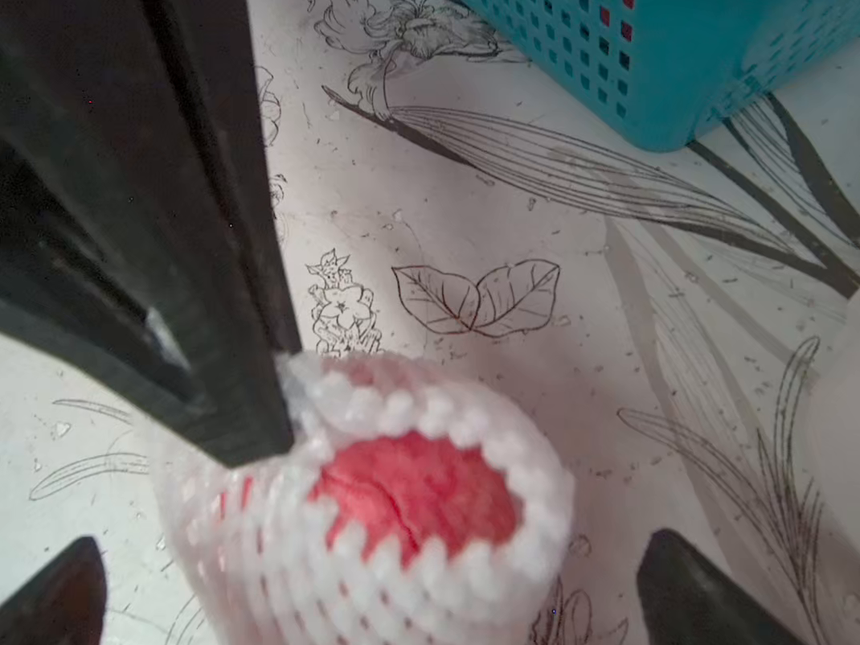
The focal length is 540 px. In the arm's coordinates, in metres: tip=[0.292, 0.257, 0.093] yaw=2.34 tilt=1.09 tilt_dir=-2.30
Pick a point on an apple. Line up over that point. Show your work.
Apple: pixel (413, 496)
Where the gripper would land: (374, 569)
Offset right in the picture ~ 0.009 m
Offset up in the picture ~ 0.007 m
Picture right, in the arm's axes = (cos(yaw), sin(yaw)) = (cos(2.34), sin(2.34)) = (-0.696, 0.718)
Picture up, in the arm's axes = (-sin(yaw), cos(yaw)) = (-0.718, -0.696)
Move = offset right * picture right + offset up * picture up = 0.009 * (-0.696, 0.718) + 0.007 * (-0.718, -0.696) = (-0.011, 0.002) m
New position = tip + move = (0.292, 0.257) + (-0.011, 0.002) = (0.281, 0.259) m
Length of the move = sqrt((-0.011)**2 + 0.002**2) = 0.011 m
Lined up before the move (within 0.02 m)? 0.011 < 0.02, so yes
